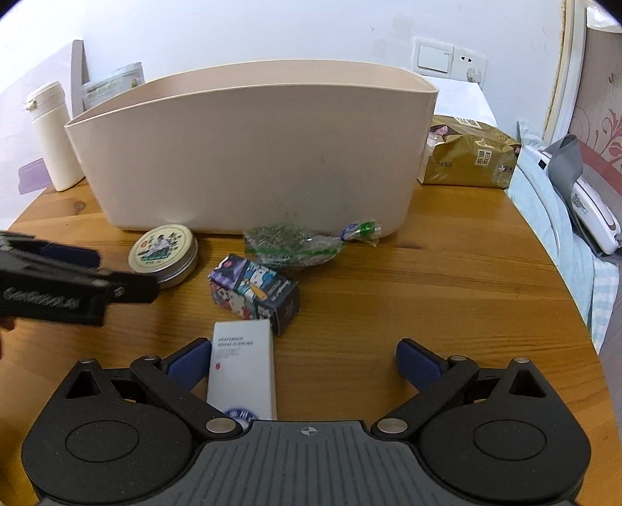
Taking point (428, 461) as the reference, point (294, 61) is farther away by 0.223 m.
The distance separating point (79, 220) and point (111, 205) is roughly 0.117 m.
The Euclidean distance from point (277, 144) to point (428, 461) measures 0.160 m.
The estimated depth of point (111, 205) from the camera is 0.204 m.
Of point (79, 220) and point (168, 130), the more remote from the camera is point (79, 220).
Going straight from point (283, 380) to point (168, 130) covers 0.160 m.
